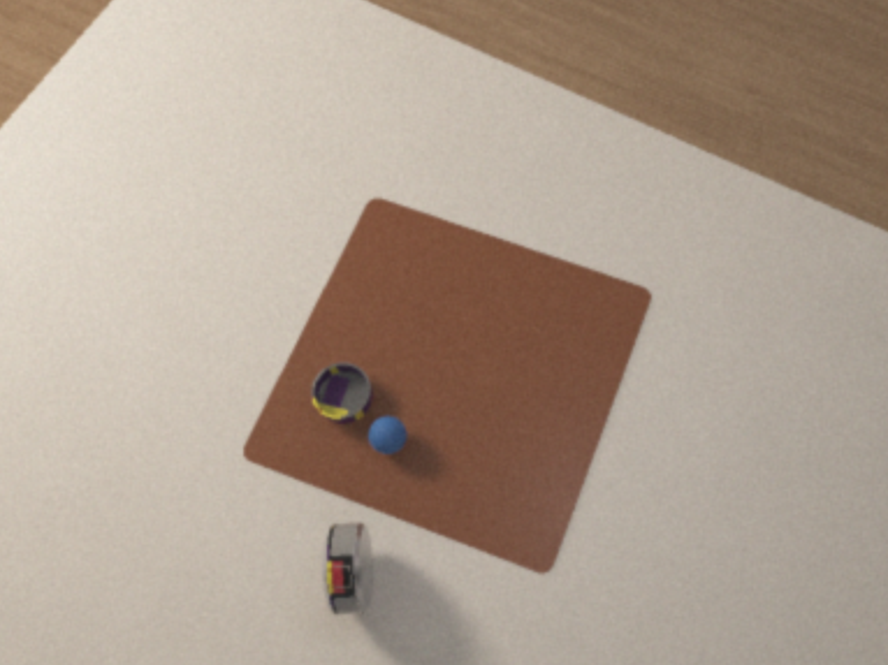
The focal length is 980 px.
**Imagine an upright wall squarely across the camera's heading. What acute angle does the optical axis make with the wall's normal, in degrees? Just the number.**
68

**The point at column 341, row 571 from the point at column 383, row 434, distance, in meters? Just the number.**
0.151

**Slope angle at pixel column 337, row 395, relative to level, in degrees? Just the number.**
0

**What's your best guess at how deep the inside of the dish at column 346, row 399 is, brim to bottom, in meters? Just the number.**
0.019

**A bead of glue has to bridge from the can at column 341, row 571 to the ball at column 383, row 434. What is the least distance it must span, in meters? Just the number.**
0.079

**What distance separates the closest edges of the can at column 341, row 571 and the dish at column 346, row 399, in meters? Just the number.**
0.116

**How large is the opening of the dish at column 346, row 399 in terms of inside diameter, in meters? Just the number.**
0.057

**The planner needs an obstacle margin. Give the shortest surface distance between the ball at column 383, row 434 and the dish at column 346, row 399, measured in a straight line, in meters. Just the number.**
0.020

